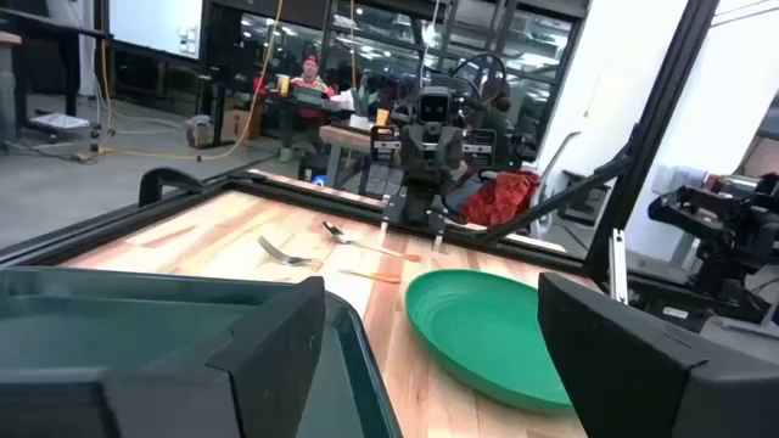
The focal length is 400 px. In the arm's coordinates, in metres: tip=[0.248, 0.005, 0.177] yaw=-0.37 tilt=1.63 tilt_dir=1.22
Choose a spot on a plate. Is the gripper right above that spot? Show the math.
Plate: at (471, 309)
Spot straight below the gripper: below the picture
Gap right in the picture ≈ 0.137 m
Gap up in the picture ≈ 0.366 m
Picture right, in the arm's axes = (cos(yaw), sin(yaw)) = (cos(-0.37), sin(-0.37)) = (0.932, -0.362)
Picture up, in the arm's axes = (-sin(yaw), cos(yaw)) = (0.362, 0.932)
Move = gap right × picture right + gap up × picture up = 0.137 × (0.932, -0.362) + 0.366 × (0.362, 0.932) = (0.260, 0.292) m
New position = tip + move = (0.248, 0.005) + (0.260, 0.292) = (0.508, 0.297) m
Distance to move = √(0.260² + 0.292²) = 0.391 m
Lined up (within 0.02 m)? 0.391 ≥ 0.02, so no
